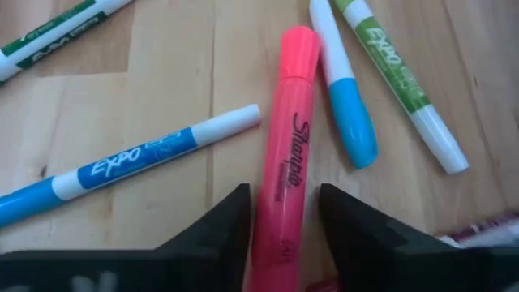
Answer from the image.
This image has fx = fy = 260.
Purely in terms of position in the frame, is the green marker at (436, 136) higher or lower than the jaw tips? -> higher
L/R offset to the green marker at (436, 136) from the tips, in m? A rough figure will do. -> right 0.06
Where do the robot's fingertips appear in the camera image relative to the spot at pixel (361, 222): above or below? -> above
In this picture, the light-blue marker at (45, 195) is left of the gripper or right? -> left
